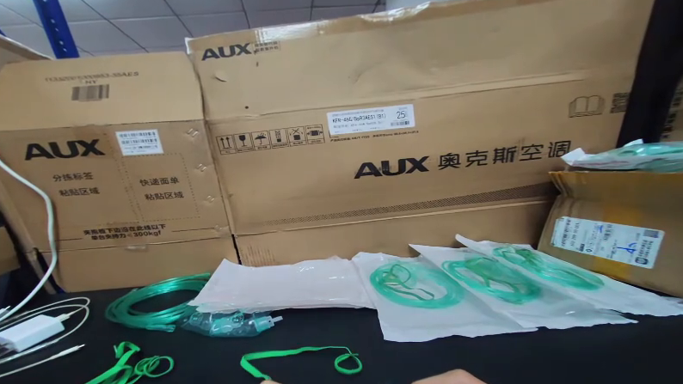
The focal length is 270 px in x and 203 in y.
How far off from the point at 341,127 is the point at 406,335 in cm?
40.9

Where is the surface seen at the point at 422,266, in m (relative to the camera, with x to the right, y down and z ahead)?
(0.138, 0.172, 0.466)

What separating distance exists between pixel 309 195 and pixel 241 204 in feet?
0.412

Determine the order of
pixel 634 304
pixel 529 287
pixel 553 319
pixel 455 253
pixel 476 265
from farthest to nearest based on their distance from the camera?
pixel 455 253
pixel 476 265
pixel 529 287
pixel 634 304
pixel 553 319

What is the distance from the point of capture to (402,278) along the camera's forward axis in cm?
43.3

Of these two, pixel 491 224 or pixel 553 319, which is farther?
pixel 491 224

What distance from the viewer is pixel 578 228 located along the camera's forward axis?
493 millimetres

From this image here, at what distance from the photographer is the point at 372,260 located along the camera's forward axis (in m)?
0.504

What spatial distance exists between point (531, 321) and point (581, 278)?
0.615ft

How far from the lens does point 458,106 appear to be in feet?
1.646

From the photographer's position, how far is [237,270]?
0.464m

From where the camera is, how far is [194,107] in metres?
0.449

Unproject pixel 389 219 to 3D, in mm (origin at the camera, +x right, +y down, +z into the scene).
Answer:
(86, 70, 510)

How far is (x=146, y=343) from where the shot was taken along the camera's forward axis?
291 mm

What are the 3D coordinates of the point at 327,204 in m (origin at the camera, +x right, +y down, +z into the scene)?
(-0.026, 0.031, 0.486)

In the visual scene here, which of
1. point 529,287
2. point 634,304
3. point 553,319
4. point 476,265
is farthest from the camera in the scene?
point 476,265

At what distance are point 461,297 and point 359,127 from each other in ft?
1.250

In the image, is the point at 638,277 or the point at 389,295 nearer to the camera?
the point at 389,295

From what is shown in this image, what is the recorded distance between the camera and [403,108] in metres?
0.490

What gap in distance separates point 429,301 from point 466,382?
0.214m

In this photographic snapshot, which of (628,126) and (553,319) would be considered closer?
(553,319)

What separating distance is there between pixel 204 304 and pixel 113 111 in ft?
1.408

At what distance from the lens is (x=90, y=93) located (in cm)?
43.4
